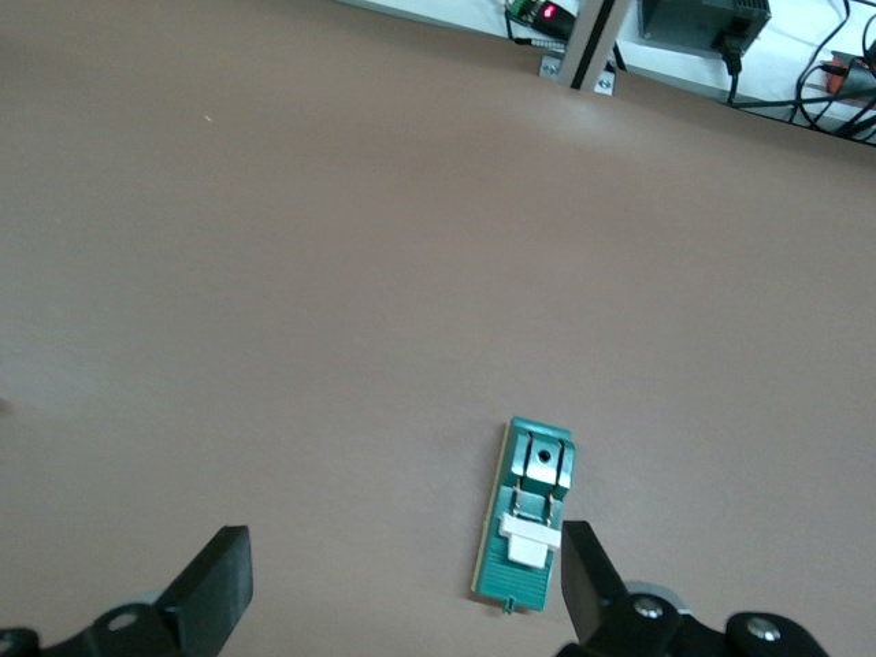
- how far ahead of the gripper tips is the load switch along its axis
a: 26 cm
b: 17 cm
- b
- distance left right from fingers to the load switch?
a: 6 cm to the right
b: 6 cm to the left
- a
